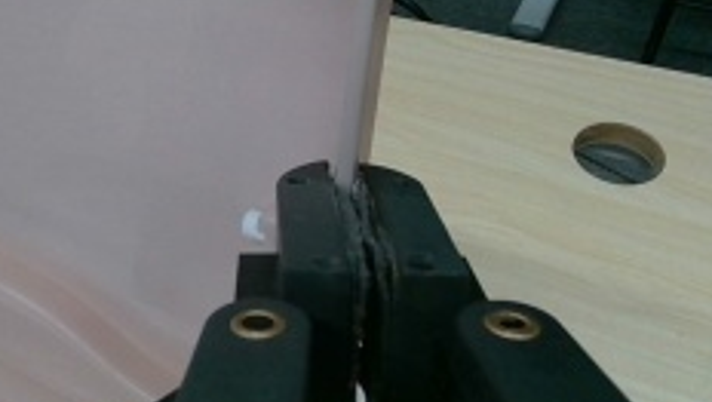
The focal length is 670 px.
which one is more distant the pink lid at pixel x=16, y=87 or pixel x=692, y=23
pixel x=692, y=23

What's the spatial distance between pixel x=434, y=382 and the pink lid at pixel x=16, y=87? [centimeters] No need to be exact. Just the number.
14

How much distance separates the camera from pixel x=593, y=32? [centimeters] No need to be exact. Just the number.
145

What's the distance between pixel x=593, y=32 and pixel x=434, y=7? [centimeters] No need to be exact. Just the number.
34

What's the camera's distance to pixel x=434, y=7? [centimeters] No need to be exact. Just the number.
154

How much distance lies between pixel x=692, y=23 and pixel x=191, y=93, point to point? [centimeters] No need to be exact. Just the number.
153

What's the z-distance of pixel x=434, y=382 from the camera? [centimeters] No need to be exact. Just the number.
8

